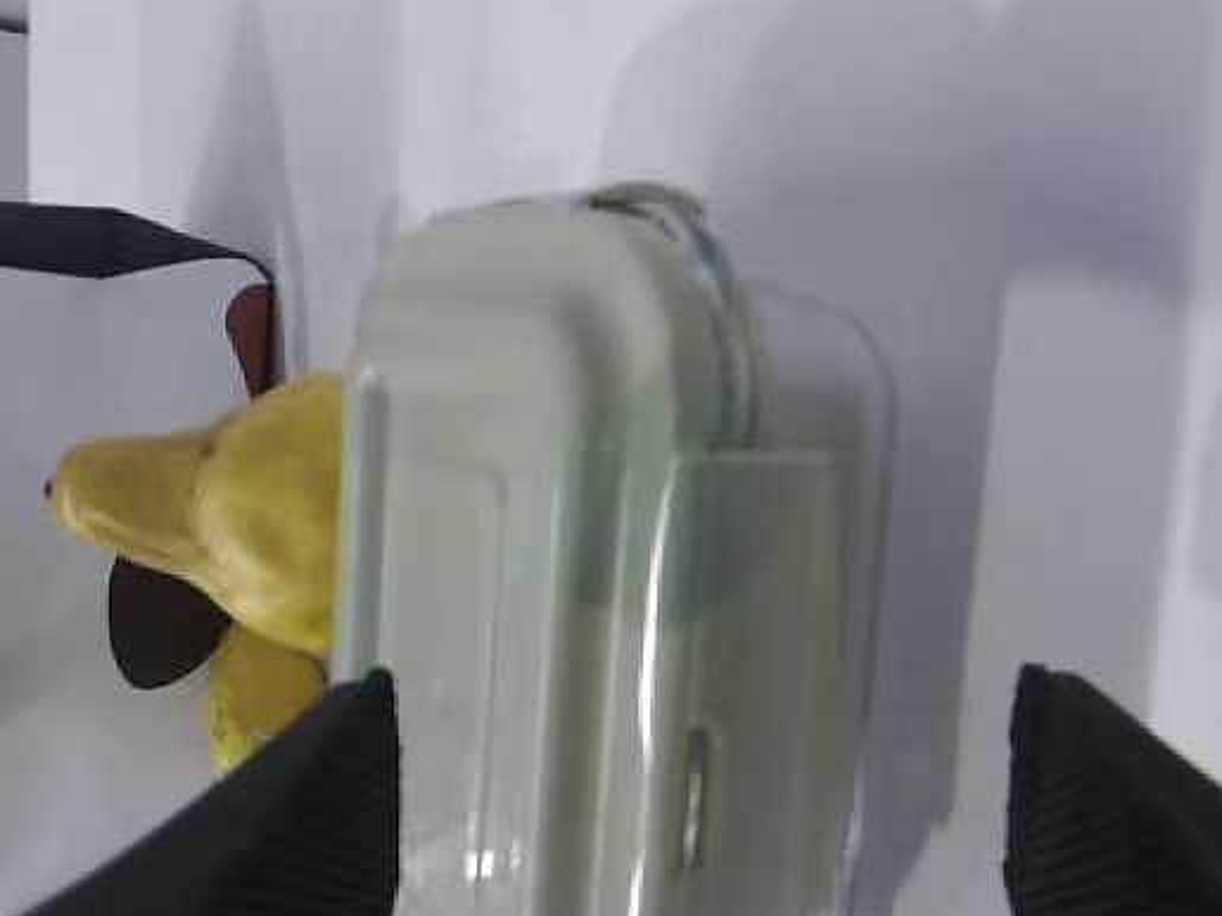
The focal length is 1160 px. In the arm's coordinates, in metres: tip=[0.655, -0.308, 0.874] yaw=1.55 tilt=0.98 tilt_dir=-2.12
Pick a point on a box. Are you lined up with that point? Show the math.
Box: at (587, 665)
Where the gripper would land if it went straight down: (1054, 686)
Offset right in the picture ≈ -0.027 m
Offset up in the picture ≈ 0.004 m
Picture right, in the arm's axes = (cos(yaw), sin(yaw)) = (cos(1.55), sin(1.55)) = (0.021, 1.000)
Picture up, in the arm's axes = (-sin(yaw), cos(yaw)) = (-1.000, 0.021)
Move = offset right · picture right + offset up · picture up = -0.027 · (0.021, 1.000) + 0.004 · (-1.000, 0.021) = (-0.005, -0.027) m
Goal = tip + move = (0.655, -0.308) + (-0.005, -0.027) = (0.650, -0.335) m
Length of the move = √((-0.005)² + (-0.027)²) = 0.027 m
Lined up (within 0.02 m)? 0.027 ≥ 0.02, so no
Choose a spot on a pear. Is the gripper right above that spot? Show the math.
Pear: at (240, 535)
Where the gripper would land if it went straight down: (1054, 686)
Offset right in the picture ≈ -0.172 m
Offset up in the picture ≈ 0.019 m
Picture right, in the arm's axes = (cos(yaw), sin(yaw)) = (cos(1.55), sin(1.55)) = (0.021, 1.000)
Picture up, in the arm's axes = (-sin(yaw), cos(yaw)) = (-1.000, 0.021)
Move = offset right · picture right + offset up · picture up = -0.172 · (0.021, 1.000) + 0.019 · (-1.000, 0.021) = (-0.023, -0.172) m
Goal = tip + move = (0.655, -0.308) + (-0.023, -0.172) = (0.632, -0.480) m
Length of the move = √((-0.023)² + (-0.172)²) = 0.174 m
Lined up (within 0.02 m)? 0.174 ≥ 0.02, so no
